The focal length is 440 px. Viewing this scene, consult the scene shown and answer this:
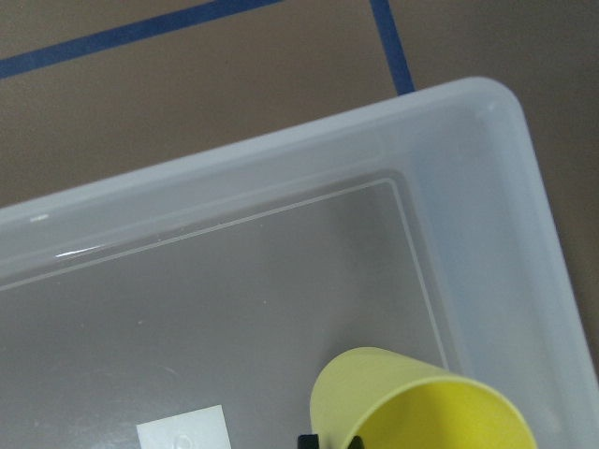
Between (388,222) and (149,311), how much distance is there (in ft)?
0.44

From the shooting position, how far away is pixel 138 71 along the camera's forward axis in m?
0.23

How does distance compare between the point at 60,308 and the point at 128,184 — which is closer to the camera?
the point at 128,184

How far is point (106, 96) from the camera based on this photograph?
0.23 metres

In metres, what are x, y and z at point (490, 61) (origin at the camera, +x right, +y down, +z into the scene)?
(0.104, -0.090, 0.236)

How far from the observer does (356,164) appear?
22.7 cm

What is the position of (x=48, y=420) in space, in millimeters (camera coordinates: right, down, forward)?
(-130, 100, 223)

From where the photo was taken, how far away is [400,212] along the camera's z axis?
9.12 inches

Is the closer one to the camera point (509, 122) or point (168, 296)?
point (509, 122)

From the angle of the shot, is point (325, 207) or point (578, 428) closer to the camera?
point (578, 428)

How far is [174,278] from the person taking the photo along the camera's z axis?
22.7 cm

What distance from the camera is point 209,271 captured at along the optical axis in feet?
0.75

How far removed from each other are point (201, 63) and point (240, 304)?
130 mm

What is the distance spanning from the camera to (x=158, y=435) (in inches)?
8.86

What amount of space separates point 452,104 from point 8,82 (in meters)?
0.22

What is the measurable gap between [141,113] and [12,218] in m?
0.12

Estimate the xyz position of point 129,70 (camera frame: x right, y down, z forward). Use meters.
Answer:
(-0.090, -0.083, 0.231)

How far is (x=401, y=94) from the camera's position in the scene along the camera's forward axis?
0.769ft

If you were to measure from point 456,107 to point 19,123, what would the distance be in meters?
0.22

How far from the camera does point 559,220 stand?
0.24 m

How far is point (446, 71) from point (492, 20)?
0.127ft
